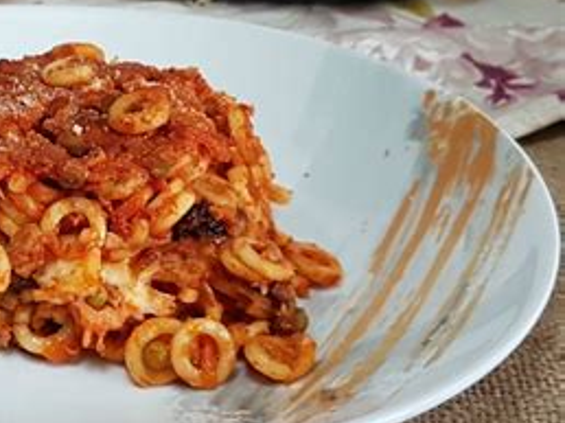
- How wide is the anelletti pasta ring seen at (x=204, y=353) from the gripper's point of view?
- 1.1 cm
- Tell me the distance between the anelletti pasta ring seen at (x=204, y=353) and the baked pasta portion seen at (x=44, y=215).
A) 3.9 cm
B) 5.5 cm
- A
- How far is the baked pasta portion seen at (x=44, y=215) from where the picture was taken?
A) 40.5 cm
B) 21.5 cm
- A
